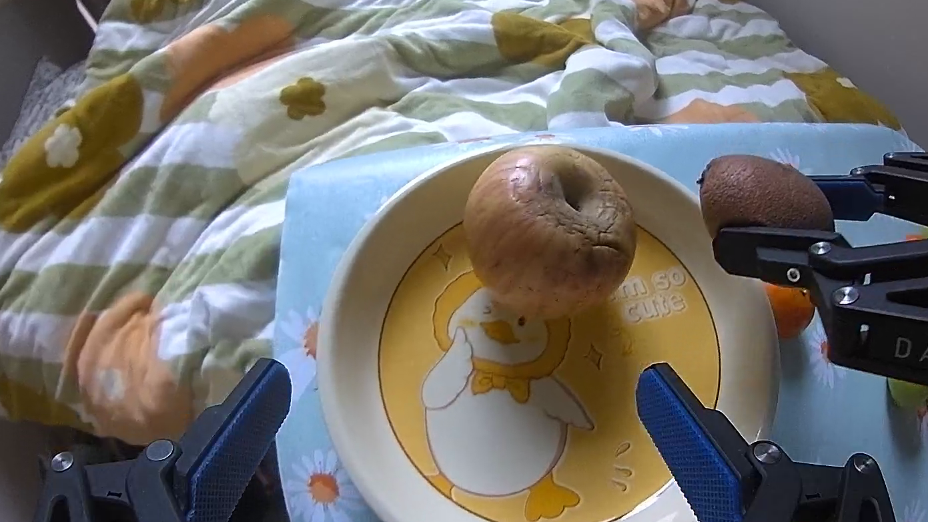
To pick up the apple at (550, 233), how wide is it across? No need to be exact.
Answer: 7 cm
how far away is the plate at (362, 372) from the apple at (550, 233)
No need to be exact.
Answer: 10 cm
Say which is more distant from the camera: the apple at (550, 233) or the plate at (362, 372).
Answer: The plate
